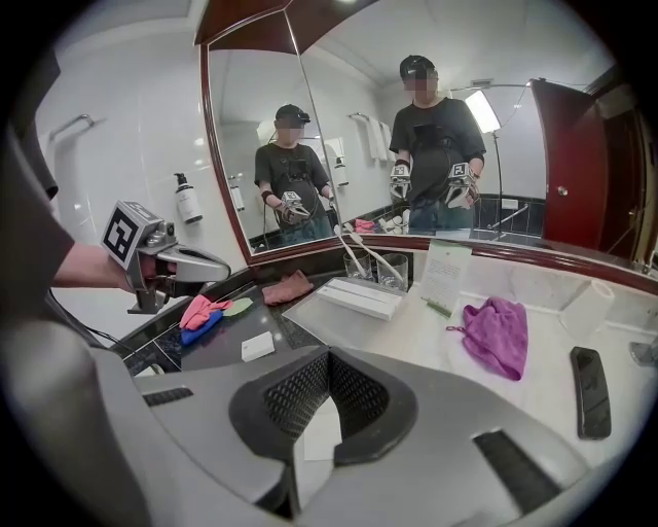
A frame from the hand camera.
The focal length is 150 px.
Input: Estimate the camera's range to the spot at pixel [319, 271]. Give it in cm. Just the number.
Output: 57.9
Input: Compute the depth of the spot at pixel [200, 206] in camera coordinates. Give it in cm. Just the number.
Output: 41.8
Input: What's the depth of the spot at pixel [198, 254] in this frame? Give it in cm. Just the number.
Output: 20.9
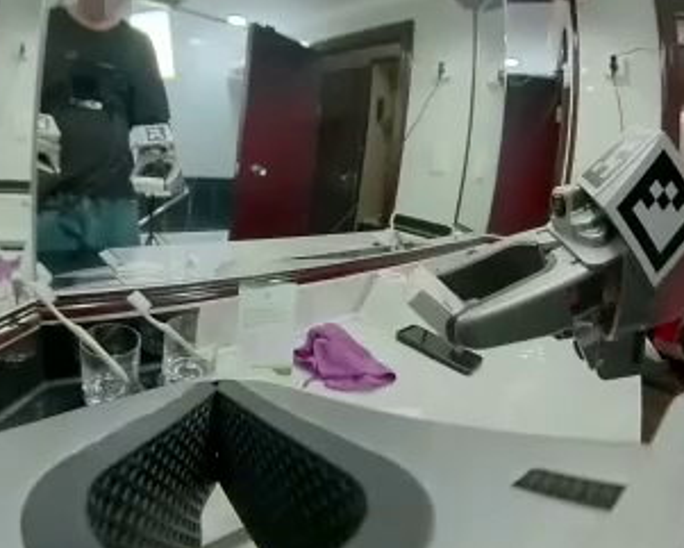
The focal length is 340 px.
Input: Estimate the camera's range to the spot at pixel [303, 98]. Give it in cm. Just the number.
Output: 207.5
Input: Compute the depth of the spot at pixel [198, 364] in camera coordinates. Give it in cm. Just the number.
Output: 46.5
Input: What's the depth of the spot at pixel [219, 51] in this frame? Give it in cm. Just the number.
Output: 200.1
